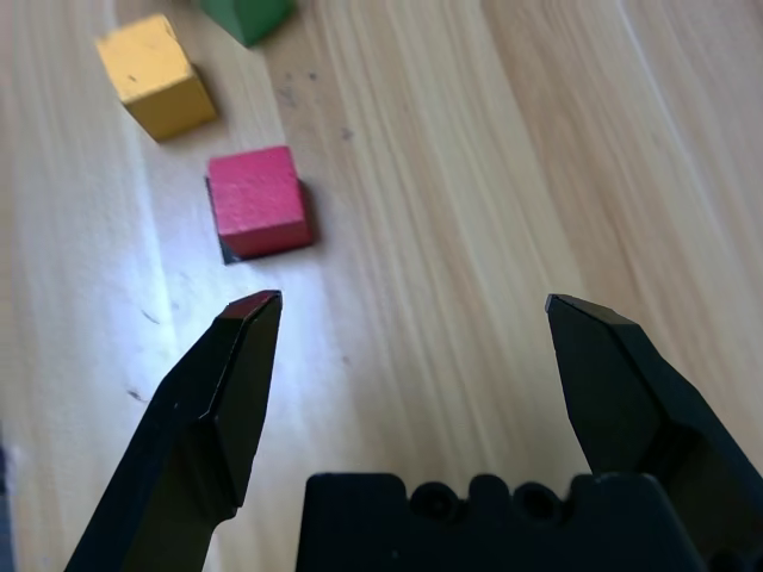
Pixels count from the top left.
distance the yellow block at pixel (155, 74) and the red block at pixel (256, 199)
3.4 inches
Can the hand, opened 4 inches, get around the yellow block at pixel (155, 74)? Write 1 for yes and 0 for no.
1
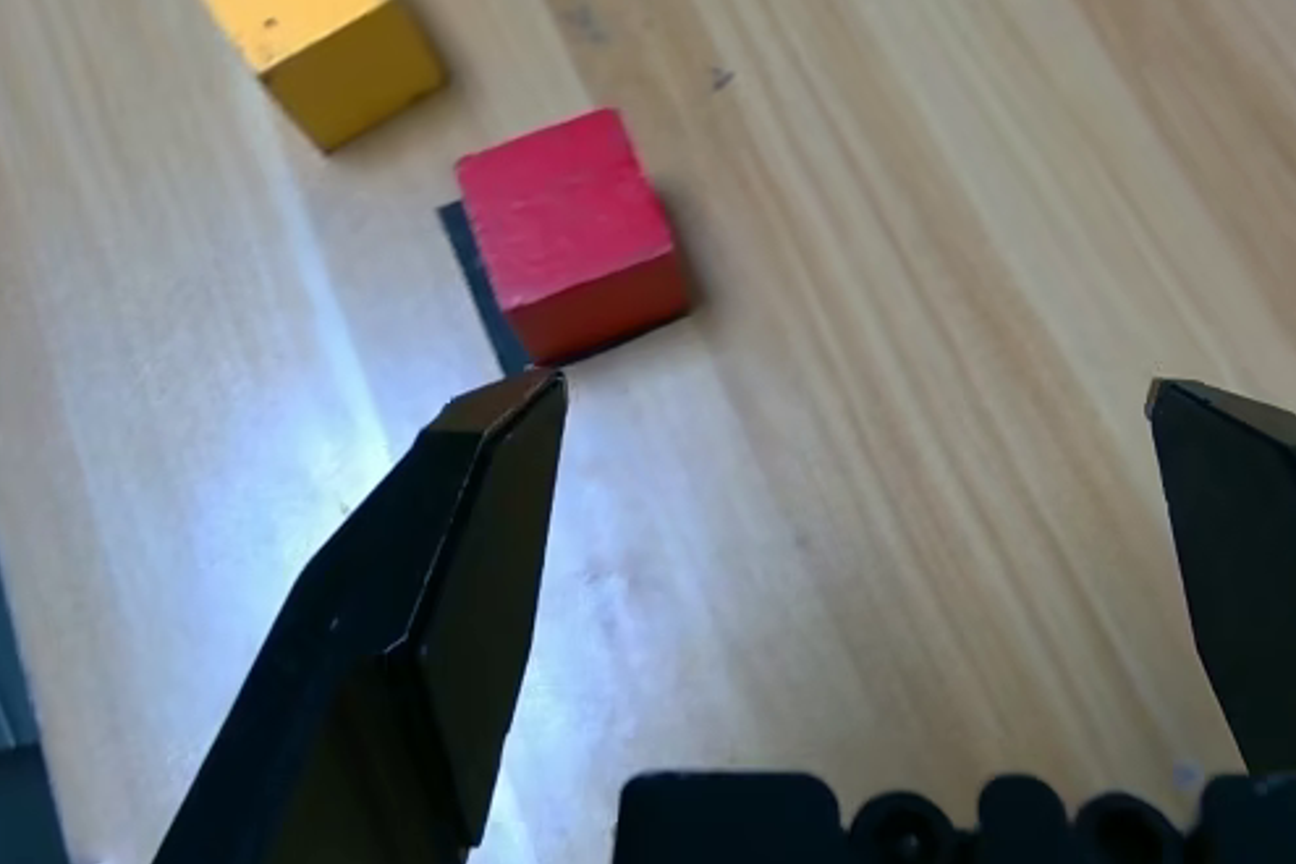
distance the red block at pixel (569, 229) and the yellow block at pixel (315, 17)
3.3 inches
